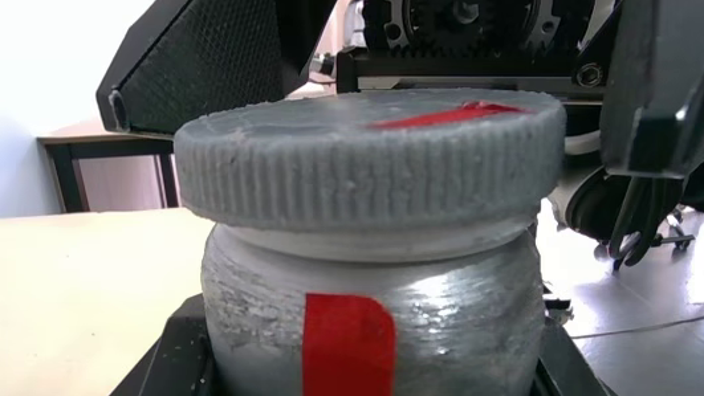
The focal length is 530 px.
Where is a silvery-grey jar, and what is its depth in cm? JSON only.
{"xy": [345, 388], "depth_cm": 6.0}
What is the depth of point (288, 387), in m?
0.06
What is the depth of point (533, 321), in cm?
6.5
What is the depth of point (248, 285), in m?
0.06
